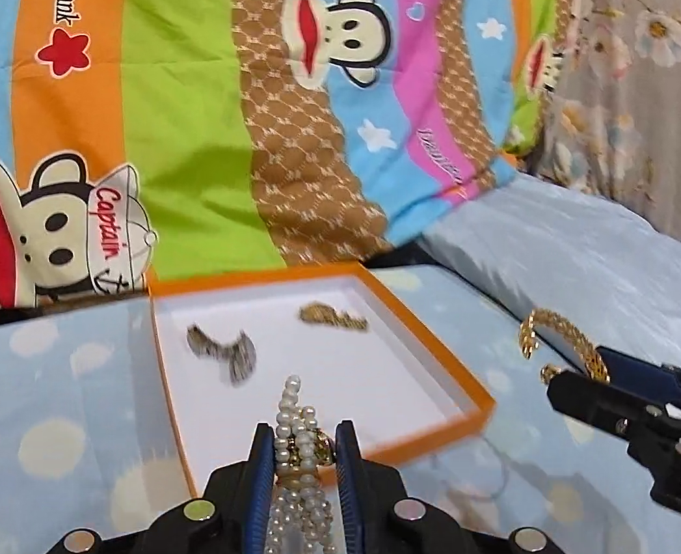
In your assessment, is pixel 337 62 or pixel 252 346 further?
pixel 337 62

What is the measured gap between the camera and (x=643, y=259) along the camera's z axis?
654 millimetres

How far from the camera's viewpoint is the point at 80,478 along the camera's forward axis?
174 millimetres

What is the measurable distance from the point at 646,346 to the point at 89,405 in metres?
0.555

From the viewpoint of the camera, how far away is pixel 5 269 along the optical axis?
304mm

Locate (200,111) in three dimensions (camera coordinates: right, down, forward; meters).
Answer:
(-0.157, -0.197, 0.420)

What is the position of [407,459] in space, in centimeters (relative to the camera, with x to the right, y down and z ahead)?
(4.4, 11.4, 23.3)

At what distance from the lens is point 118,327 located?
11.58 inches

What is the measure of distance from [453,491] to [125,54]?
53.5 cm

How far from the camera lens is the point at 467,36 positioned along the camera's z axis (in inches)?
28.01

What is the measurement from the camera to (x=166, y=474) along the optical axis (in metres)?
0.194

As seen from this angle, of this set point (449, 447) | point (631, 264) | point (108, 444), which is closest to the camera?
point (108, 444)

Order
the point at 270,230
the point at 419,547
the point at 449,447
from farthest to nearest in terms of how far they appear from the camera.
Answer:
1. the point at 270,230
2. the point at 449,447
3. the point at 419,547

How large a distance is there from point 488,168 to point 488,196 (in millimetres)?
74

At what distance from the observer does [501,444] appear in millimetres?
260

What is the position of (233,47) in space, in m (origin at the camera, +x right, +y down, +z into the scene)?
(-0.128, -0.299, 0.444)

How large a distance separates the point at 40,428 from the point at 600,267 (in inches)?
27.66

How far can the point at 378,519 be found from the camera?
0.224 ft

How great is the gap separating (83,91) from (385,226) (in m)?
0.389

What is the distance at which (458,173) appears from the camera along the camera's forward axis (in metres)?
0.633

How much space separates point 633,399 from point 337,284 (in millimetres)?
307

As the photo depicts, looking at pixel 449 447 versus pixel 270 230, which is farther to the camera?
pixel 270 230

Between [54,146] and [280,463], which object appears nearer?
[280,463]
